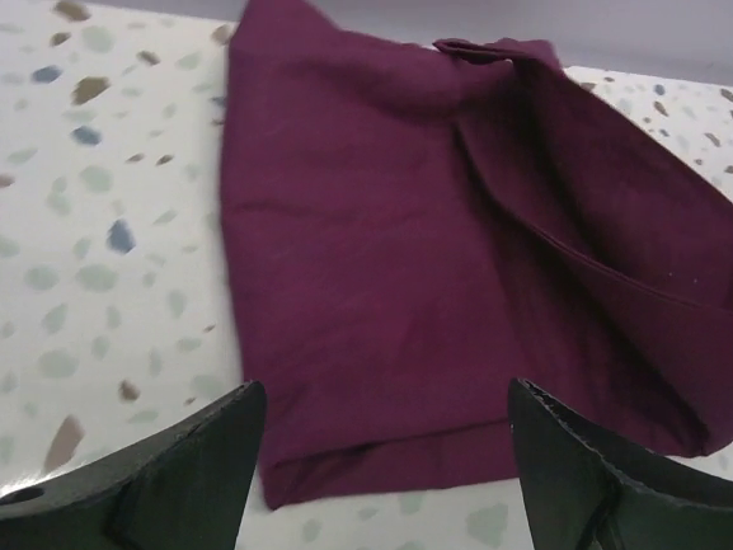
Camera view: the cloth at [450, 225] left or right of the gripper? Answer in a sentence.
Relative to the end effector, the cloth falls on the right.

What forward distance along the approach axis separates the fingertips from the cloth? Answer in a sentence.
The approach depth from the fingertips to the cloth is about 6.5 inches.

